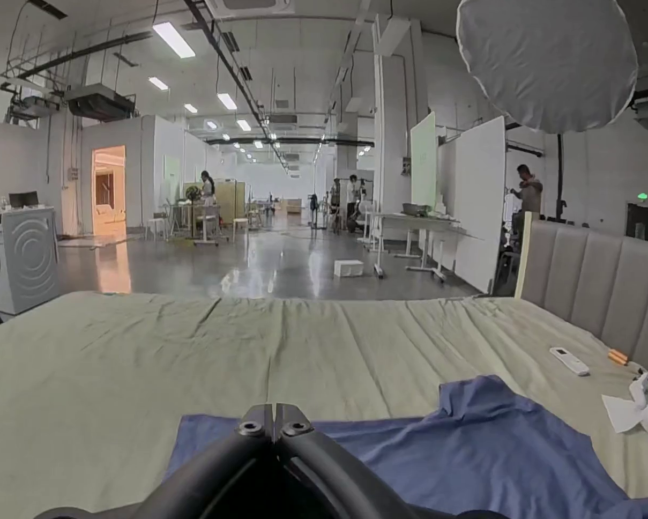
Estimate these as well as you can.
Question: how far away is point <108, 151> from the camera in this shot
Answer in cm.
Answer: I'd say 592.4 cm.

